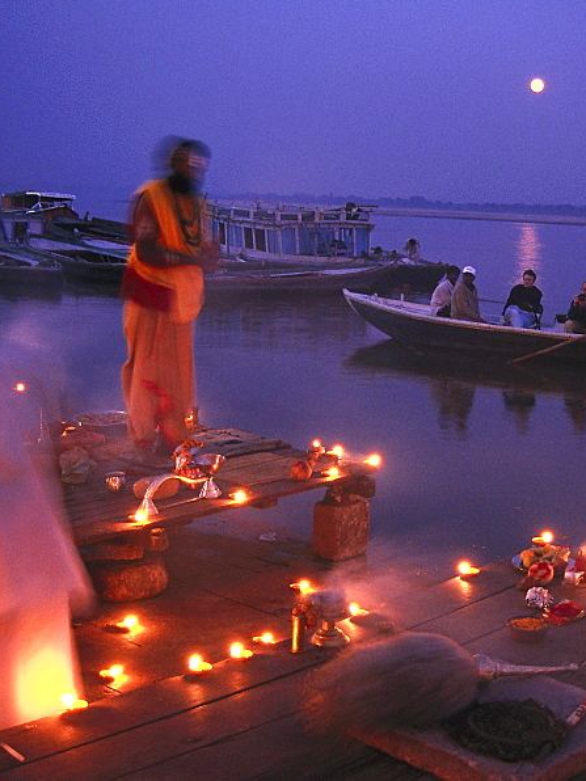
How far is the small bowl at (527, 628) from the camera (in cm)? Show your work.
Edges: (506, 625), (548, 625)
Actual size ≈ 16.6 cm
Size in the image = 548 - 506 = 42 px
Focal length ≈ 960 px
Depth = focal length * actual size / size in the image = 960 * 16.6 / 42 = 379.4 cm
